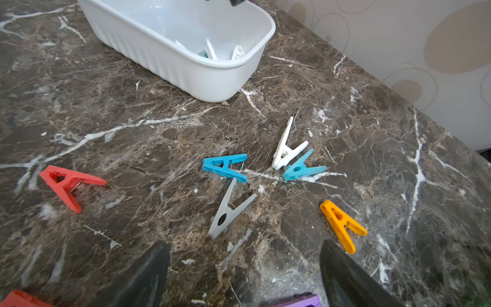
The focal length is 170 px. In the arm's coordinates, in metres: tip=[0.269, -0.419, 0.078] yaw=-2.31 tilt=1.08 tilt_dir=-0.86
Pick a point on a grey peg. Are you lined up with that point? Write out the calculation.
Grey peg: at (225, 212)
Where the gripper would land, going straight down: (226, 260)
Offset right in the picture ≈ -0.004 m
Offset up in the picture ≈ 0.034 m
Picture right, in the arm's axes = (cos(yaw), sin(yaw)) = (cos(-2.31), sin(-2.31)) = (-0.674, -0.739)
Picture up, in the arm's axes = (-sin(yaw), cos(yaw)) = (0.739, -0.674)
Move = offset right · picture right + offset up · picture up = -0.004 · (-0.674, -0.739) + 0.034 · (0.739, -0.674) = (0.028, -0.020) m
Target = tip + move = (0.269, -0.419) + (0.028, -0.020) = (0.297, -0.439) m
Length of the move = √(0.028² + (-0.020)²) = 0.034 m
Lined up (within 0.02 m)? 0.034 ≥ 0.02, so no
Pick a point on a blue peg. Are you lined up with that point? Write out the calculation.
Blue peg: at (225, 166)
Where the gripper would land, going straight down: (226, 260)
Offset right in the picture ≈ -0.007 m
Offset up in the picture ≈ 0.079 m
Picture right, in the arm's axes = (cos(yaw), sin(yaw)) = (cos(-2.31), sin(-2.31)) = (-0.674, -0.739)
Picture up, in the arm's axes = (-sin(yaw), cos(yaw)) = (0.739, -0.674)
Move = offset right · picture right + offset up · picture up = -0.007 · (-0.674, -0.739) + 0.079 · (0.739, -0.674) = (0.063, -0.048) m
Target = tip + move = (0.269, -0.419) + (0.063, -0.048) = (0.332, -0.467) m
Length of the move = √(0.063² + (-0.048)²) = 0.079 m
Lined up (within 0.02 m)? 0.079 ≥ 0.02, so no
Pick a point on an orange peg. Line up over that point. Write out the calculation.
Orange peg: at (342, 225)
Where the gripper would land, going straight down: (226, 260)
Offset right in the picture ≈ 0.115 m
Offset up in the picture ≈ 0.029 m
Picture right, in the arm's axes = (cos(yaw), sin(yaw)) = (cos(-2.31), sin(-2.31)) = (-0.674, -0.739)
Picture up, in the arm's axes = (-sin(yaw), cos(yaw)) = (0.739, -0.674)
Move = offset right · picture right + offset up · picture up = 0.115 · (-0.674, -0.739) + 0.029 · (0.739, -0.674) = (-0.056, -0.105) m
Target = tip + move = (0.269, -0.419) + (-0.056, -0.105) = (0.213, -0.524) m
Length of the move = √((-0.056)² + (-0.105)²) = 0.119 m
Lined up before moving (within 0.02 m)? 0.119 ≥ 0.02, so no
